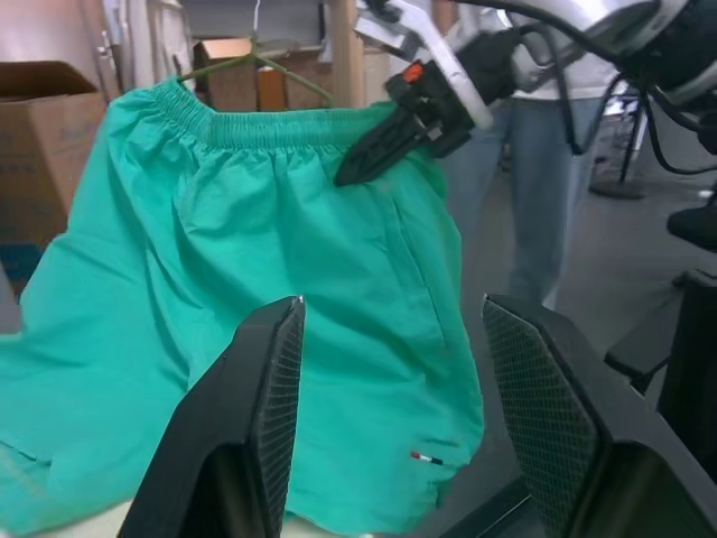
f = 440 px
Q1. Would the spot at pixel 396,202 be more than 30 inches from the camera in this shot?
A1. No.

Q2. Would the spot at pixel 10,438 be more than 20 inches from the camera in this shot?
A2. No.

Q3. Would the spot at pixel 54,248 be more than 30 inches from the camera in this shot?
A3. No.

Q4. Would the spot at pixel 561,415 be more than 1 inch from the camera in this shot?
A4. Yes.

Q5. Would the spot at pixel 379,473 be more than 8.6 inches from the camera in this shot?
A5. Yes.

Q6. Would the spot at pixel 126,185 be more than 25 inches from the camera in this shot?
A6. No.

